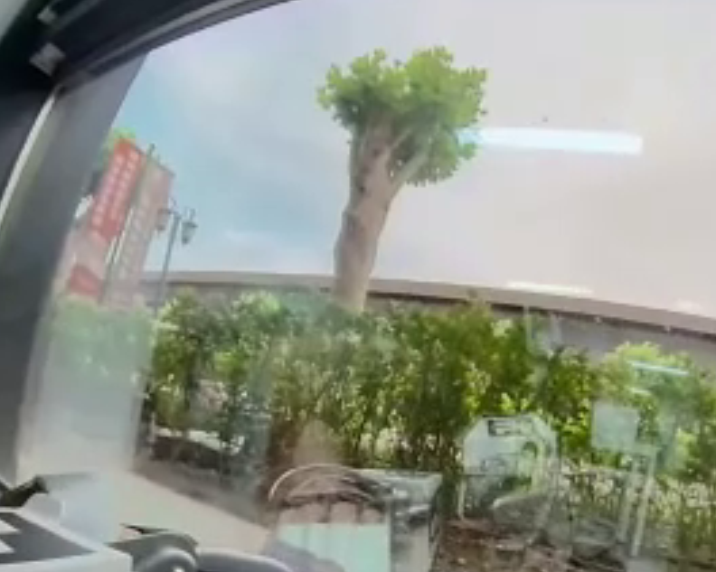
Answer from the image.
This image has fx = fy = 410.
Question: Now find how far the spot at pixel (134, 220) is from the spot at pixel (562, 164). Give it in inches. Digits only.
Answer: 19.6

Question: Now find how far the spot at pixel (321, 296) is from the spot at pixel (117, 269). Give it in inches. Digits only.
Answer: 11.7

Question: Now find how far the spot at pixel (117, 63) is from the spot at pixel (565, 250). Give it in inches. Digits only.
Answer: 25.5

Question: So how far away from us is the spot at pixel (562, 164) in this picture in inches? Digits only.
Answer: 14.3

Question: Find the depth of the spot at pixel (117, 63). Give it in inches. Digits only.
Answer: 22.1

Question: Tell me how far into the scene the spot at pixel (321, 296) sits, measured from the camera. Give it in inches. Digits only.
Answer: 16.2

